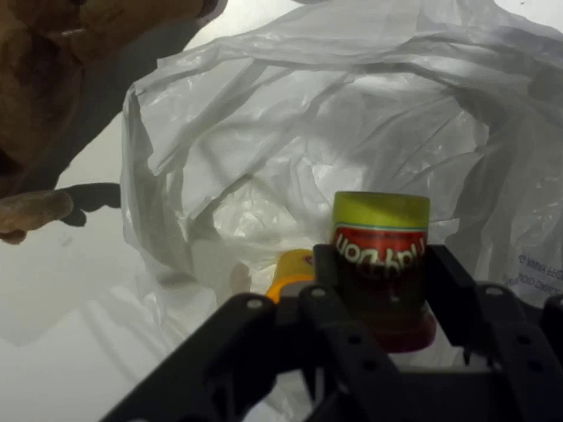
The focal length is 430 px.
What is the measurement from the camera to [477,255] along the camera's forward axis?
304mm

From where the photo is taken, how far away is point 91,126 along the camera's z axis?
0.294 m

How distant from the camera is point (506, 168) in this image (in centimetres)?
27.0

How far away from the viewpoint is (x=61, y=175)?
307mm

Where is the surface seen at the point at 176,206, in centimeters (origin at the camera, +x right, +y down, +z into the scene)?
(-6.6, -0.3, 27.3)

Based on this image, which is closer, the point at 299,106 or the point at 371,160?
the point at 299,106

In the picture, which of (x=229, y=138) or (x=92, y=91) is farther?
(x=92, y=91)

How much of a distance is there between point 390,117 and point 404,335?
17.2 centimetres

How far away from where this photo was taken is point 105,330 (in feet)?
1.163

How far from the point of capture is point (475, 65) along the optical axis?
0.256 meters

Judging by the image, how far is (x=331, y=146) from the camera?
0.287 meters

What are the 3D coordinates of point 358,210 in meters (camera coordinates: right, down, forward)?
(0.027, 0.000, 0.152)

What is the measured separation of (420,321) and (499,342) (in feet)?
0.185

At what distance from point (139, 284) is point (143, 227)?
0.081m

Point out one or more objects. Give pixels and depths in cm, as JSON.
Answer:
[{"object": "yellow-green Play-Doh tub", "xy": [380, 211], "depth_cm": 14.9}, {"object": "open white plastic bag", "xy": [301, 112], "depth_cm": 25.3}]

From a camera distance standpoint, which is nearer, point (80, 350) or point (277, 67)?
point (277, 67)

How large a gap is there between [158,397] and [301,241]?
0.734 feet

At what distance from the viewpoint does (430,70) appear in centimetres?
25.8
